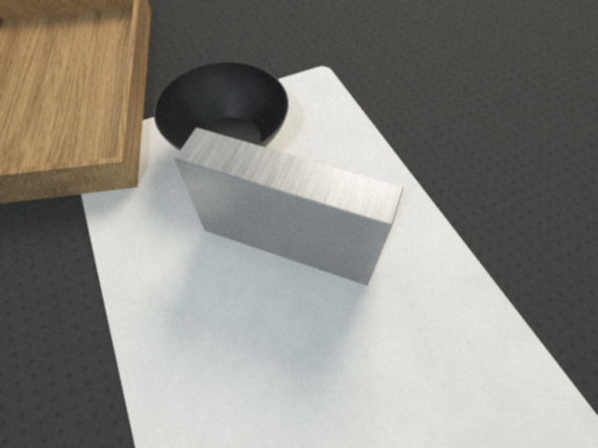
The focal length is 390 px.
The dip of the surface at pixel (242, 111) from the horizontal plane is 52 deg.
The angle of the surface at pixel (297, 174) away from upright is 90 deg.
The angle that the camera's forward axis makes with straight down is 31 deg.
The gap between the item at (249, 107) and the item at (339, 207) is 11 millimeters.
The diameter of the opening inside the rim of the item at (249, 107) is 111 millimeters.
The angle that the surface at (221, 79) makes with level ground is 61 deg.
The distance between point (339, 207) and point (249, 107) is 194 millimeters.
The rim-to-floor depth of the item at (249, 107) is 43 millimeters.
